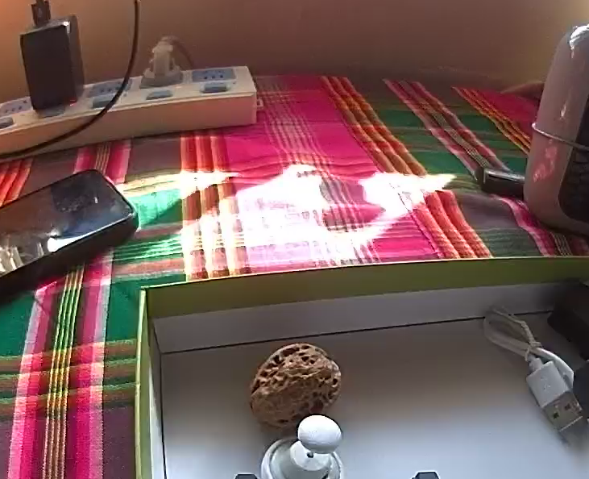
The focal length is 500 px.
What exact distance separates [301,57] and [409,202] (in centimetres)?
26.8

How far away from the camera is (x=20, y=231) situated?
0.237m

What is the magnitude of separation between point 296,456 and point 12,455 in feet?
0.353

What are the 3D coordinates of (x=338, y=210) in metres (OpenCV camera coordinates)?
(0.024, -0.016, 0.270)

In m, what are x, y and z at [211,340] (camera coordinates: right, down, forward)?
(-0.032, 0.038, 0.186)

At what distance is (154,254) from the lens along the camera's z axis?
0.237 m

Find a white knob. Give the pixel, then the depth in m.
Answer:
[304,471], 0.130 m

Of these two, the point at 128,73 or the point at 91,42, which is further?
the point at 91,42

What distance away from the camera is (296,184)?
11.52 inches

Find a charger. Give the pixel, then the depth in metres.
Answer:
(51,64), 0.321 metres

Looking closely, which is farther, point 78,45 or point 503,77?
point 503,77

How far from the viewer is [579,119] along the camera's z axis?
0.766 ft

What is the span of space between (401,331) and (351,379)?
3.4cm

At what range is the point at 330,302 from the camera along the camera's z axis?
0.616ft

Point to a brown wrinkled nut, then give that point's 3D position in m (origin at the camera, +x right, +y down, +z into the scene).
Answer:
[295, 382], at (0.000, 0.043, 0.147)

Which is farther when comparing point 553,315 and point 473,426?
point 553,315

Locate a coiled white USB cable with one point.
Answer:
[545, 378]

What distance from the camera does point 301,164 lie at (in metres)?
0.313

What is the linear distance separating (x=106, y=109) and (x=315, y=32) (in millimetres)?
238

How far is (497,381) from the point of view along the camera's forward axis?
182 millimetres

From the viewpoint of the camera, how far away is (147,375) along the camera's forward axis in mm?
149
